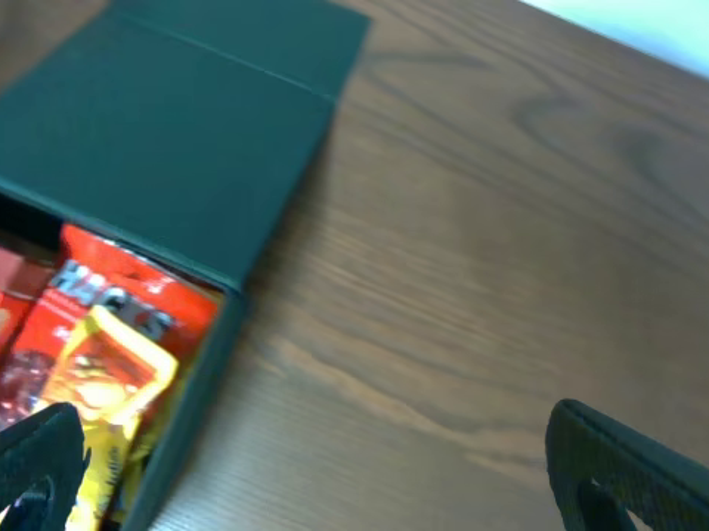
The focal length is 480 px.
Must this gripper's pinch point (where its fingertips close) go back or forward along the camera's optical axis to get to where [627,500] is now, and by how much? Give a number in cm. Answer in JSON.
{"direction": "back", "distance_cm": 1.8}

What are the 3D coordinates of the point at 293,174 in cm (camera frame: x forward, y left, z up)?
(31.9, 4.2, 6.1)

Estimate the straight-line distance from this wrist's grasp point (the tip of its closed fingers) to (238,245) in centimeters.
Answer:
19.7

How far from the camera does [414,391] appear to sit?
351mm

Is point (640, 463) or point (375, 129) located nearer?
point (640, 463)

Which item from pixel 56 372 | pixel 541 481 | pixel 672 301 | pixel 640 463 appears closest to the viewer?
pixel 640 463

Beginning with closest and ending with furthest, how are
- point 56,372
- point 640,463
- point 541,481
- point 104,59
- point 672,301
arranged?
point 640,463 < point 56,372 < point 104,59 < point 541,481 < point 672,301

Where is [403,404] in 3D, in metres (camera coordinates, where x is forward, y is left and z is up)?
(0.349, -0.035, -0.100)

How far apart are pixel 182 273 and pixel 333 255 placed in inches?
4.41

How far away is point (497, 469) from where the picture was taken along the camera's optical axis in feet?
1.15

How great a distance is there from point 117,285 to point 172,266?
0.04 m

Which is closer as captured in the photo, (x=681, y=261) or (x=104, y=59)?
(x=104, y=59)

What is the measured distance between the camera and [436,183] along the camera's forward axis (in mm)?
374

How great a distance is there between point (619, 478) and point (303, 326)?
280 mm

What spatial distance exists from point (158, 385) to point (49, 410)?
0.583ft

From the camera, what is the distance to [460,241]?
37.0 centimetres

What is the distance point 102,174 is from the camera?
276mm

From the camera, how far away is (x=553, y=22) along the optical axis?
40.4 cm

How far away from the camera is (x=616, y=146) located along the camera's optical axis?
39.6 cm

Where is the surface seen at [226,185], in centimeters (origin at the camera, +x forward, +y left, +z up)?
(29.9, 8.2, 5.1)

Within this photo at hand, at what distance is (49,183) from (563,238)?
1.170ft

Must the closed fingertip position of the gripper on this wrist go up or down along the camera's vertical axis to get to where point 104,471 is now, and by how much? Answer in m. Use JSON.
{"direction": "down", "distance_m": 0.075}

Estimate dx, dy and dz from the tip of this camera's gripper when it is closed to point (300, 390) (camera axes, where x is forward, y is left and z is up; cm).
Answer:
(24.7, 2.9, -5.5)

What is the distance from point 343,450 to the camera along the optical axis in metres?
0.34

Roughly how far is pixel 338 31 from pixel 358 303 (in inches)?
8.49

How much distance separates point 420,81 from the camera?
0.38 m
